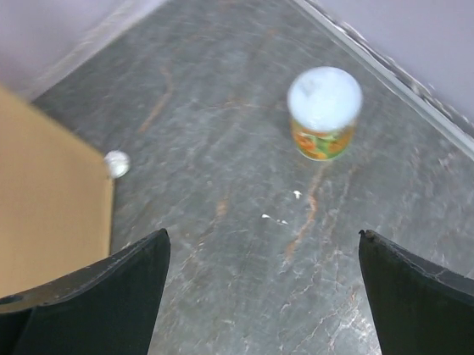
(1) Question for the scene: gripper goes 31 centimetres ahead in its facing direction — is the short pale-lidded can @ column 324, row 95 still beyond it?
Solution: no
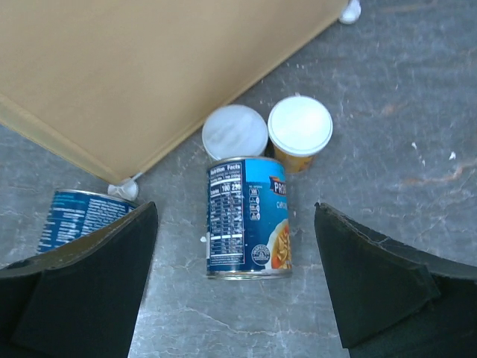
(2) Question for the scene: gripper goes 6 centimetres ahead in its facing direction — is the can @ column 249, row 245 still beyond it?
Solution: no
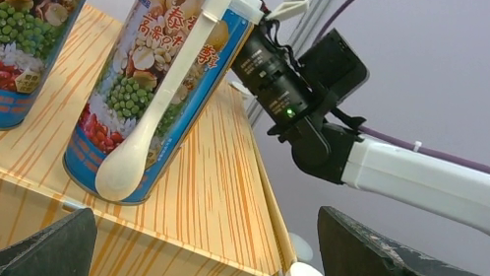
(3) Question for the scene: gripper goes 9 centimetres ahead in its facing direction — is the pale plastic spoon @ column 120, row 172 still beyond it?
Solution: no
